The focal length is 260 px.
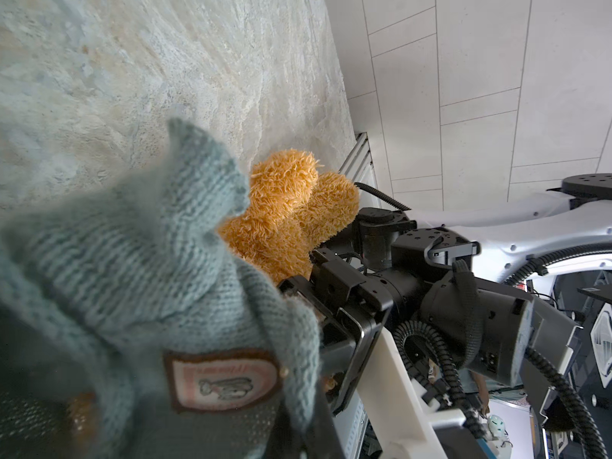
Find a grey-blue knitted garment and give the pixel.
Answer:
(147, 258)

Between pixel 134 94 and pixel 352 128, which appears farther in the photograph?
pixel 352 128

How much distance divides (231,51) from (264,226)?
0.224 metres

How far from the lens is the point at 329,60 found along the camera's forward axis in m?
0.501

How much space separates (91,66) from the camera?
0.188m

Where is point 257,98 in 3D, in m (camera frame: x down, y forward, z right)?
(-0.155, 0.332, -0.063)

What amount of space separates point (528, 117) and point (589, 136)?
0.345 feet

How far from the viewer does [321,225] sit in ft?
0.731

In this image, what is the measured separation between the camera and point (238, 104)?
12.04 inches

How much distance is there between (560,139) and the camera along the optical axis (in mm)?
512

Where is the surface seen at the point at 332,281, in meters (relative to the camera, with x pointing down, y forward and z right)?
(0.032, 0.163, 0.017)

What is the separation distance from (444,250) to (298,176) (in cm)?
15.4

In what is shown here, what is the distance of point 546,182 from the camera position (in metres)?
0.563

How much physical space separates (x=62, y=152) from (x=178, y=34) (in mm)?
146

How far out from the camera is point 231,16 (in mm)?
299

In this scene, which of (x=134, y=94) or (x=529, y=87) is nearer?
(x=134, y=94)

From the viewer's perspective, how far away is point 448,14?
1.568 ft

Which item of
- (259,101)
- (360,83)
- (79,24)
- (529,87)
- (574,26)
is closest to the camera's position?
(79,24)
